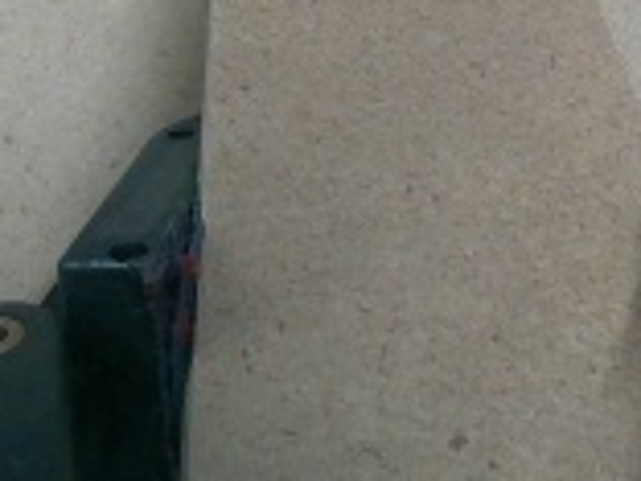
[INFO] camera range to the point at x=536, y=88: 10.6 cm
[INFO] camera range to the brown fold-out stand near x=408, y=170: 9.3 cm
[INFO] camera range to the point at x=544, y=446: 8.0 cm
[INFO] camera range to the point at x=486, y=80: 10.5 cm
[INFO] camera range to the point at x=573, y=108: 10.5 cm
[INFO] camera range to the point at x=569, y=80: 11.0 cm
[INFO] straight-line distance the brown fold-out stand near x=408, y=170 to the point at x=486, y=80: 2.0 cm
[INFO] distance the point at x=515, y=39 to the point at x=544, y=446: 5.6 cm
